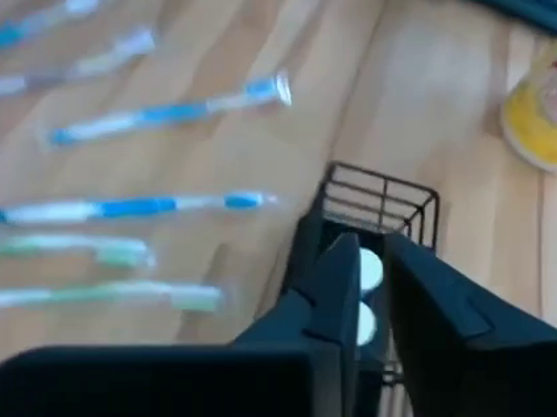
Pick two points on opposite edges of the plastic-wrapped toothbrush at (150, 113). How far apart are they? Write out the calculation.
Real size ≈ 20.2 cm
Opposite edges: (49, 132), (287, 88)
Apparent size = √((287 - 49)² + (132 - 88)²) = 242 px
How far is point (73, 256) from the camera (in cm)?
29.4
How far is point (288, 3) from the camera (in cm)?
47.7
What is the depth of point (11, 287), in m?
0.277
